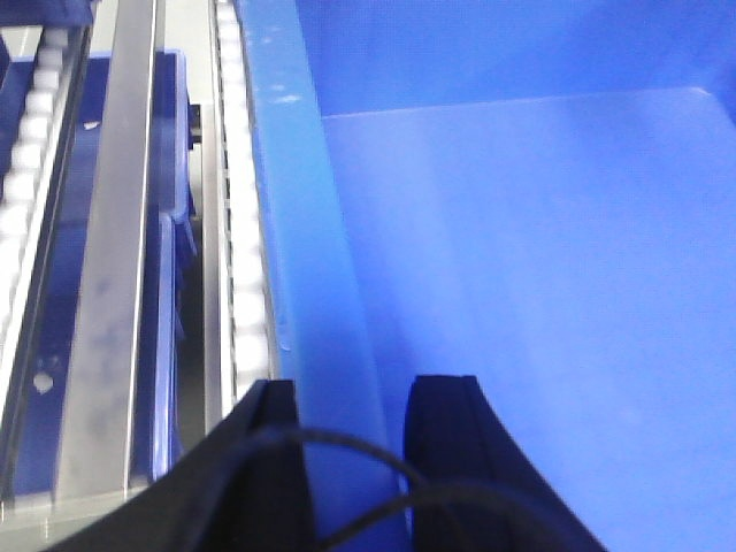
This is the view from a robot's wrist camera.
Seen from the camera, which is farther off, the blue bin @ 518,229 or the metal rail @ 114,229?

the metal rail

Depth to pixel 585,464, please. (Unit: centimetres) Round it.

about 26 centimetres

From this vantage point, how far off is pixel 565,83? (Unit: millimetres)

about 360 millimetres

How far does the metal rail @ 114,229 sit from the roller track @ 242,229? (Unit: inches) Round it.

about 3 inches

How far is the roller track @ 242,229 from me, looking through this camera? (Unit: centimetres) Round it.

about 38 centimetres

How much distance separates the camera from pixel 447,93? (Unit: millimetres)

about 349 millimetres

